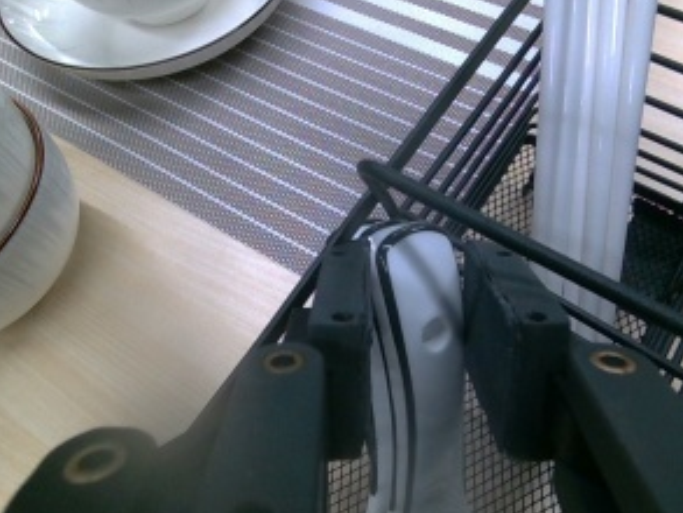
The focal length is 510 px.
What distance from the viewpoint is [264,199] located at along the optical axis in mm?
261

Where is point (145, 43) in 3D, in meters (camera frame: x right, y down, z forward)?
(-0.119, -0.130, 0.313)

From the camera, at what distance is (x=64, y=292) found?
250 mm

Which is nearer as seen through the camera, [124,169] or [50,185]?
[50,185]

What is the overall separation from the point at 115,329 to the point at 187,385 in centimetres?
4.6

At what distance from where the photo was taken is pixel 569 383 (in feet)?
0.227

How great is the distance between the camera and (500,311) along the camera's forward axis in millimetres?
78

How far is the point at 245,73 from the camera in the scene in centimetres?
29.9

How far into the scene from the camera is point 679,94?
261 mm

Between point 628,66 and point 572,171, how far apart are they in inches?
1.16

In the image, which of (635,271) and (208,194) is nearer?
(635,271)

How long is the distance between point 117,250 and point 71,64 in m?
0.105

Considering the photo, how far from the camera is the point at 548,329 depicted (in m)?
0.072

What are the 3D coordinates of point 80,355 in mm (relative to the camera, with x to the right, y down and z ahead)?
(-117, 45, 236)

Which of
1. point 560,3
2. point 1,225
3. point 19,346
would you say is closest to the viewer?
point 560,3

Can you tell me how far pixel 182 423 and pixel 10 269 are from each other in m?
0.089

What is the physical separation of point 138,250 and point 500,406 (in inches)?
8.62

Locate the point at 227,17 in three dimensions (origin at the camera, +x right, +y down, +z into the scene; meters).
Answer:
(-0.071, -0.149, 0.316)

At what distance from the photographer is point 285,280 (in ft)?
0.788

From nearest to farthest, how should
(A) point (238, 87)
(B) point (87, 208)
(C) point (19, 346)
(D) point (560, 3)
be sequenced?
(D) point (560, 3) < (C) point (19, 346) < (B) point (87, 208) < (A) point (238, 87)

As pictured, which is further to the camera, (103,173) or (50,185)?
(103,173)

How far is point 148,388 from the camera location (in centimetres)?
22.6

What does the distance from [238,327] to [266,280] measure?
0.98 inches
